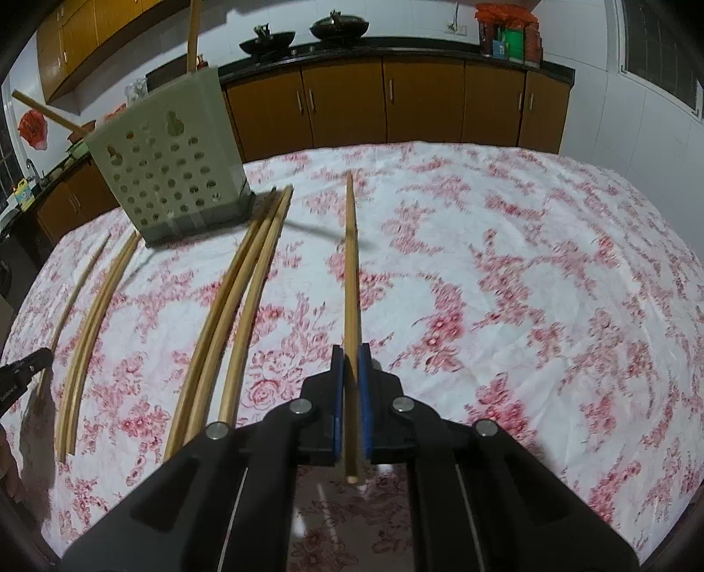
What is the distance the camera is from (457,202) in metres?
0.224

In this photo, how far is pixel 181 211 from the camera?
0.209 metres

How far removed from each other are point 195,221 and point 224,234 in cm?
3.6

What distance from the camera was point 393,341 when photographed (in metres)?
0.142

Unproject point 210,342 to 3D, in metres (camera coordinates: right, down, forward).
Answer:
(-0.086, 0.034, 0.149)

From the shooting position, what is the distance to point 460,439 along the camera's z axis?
0.064 m

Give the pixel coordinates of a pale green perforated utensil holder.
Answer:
(172,175)

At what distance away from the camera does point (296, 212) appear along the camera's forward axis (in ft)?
0.758

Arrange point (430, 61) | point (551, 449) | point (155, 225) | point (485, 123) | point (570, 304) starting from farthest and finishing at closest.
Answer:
point (485, 123) → point (430, 61) → point (155, 225) → point (570, 304) → point (551, 449)

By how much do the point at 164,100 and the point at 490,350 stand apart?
10.72 inches

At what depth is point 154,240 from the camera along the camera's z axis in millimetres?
228

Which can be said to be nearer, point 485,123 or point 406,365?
point 406,365

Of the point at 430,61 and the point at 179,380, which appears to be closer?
the point at 179,380

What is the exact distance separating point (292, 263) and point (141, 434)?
15.8 centimetres

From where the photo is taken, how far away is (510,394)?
0.112m

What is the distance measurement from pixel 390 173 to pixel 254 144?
125.1 cm

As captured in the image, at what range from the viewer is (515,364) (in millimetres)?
122

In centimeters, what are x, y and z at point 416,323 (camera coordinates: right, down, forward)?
(3.7, 2.0, 14.7)
